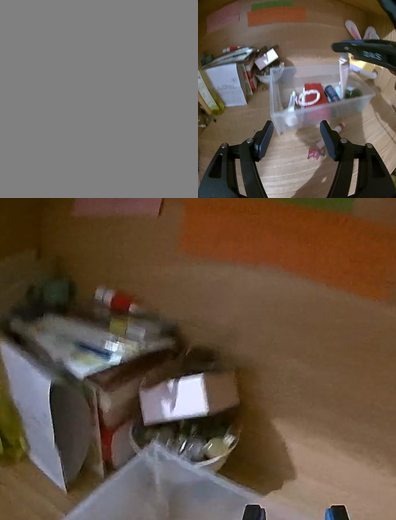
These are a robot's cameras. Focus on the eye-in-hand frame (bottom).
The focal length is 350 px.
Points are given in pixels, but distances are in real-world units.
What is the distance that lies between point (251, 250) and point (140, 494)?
9.23 inches

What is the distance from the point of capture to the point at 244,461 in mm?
390

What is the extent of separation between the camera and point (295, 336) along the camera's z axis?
314mm

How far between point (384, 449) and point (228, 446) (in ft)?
0.496

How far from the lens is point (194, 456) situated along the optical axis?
314mm

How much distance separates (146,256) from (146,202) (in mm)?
61

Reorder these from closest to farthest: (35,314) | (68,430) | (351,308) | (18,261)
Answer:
(351,308) → (68,430) → (35,314) → (18,261)

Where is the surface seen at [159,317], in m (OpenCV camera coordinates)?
(-0.044, -0.047, 0.395)

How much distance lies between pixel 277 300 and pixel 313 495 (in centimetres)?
21.3

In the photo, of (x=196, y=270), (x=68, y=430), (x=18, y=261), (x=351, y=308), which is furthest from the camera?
(x=18, y=261)

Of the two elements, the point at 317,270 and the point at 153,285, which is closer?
the point at 317,270

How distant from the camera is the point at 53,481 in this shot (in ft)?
1.148

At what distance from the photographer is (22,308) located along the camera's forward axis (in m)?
0.405

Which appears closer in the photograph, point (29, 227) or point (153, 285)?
point (153, 285)

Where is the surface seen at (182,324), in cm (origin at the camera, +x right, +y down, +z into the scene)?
(-1.7, -3.8, 38.2)

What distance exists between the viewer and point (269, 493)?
1.175 feet

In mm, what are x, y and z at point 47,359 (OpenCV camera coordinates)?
(-143, -5, 311)

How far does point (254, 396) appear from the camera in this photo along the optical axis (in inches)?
14.12

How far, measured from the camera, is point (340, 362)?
0.969 feet

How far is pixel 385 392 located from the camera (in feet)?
0.911

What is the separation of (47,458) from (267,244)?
29.8 cm

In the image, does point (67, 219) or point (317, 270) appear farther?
point (67, 219)

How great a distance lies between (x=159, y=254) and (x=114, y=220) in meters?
0.082
